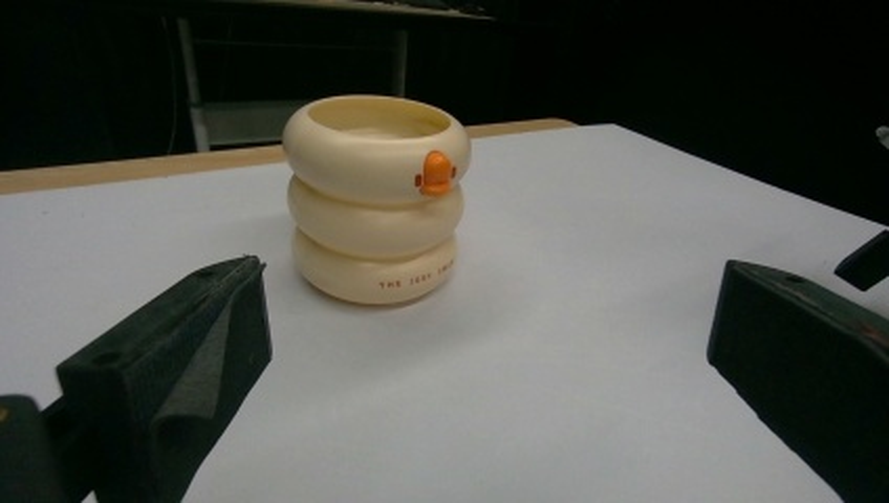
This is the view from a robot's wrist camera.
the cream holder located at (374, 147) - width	0.095 meters
